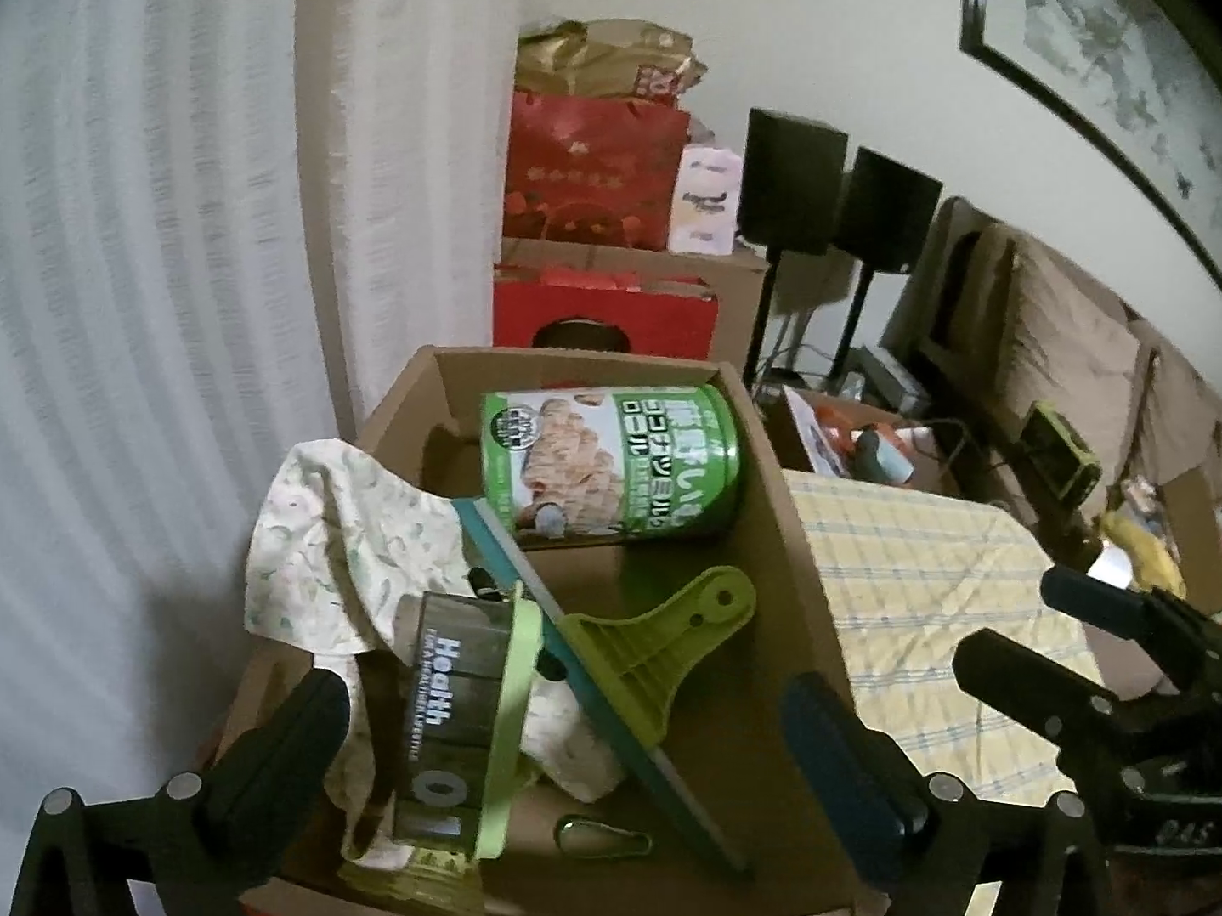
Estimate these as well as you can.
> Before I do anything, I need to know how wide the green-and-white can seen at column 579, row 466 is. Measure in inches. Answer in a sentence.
Width-wise, the green-and-white can seen at column 579, row 466 comes in at 3.5 inches.
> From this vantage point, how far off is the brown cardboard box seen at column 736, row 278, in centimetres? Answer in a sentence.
Relative to the camera, the brown cardboard box seen at column 736, row 278 sits at a depth of 62.8 centimetres.
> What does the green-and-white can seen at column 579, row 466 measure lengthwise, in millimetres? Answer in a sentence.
The longest side of the green-and-white can seen at column 579, row 466 is approximately 144 millimetres.
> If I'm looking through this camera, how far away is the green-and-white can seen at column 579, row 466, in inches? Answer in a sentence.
The green-and-white can seen at column 579, row 466 lies at roughly 11.0 inches from the camera.
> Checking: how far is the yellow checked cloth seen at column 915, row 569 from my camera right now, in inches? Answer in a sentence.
The camera sees the yellow checked cloth seen at column 915, row 569 at a depth of 14.0 inches.
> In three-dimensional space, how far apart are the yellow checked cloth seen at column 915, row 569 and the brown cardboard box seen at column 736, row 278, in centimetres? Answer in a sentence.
Taking depth into account, the yellow checked cloth seen at column 915, row 569 and the brown cardboard box seen at column 736, row 278 are 46.3 centimetres apart.
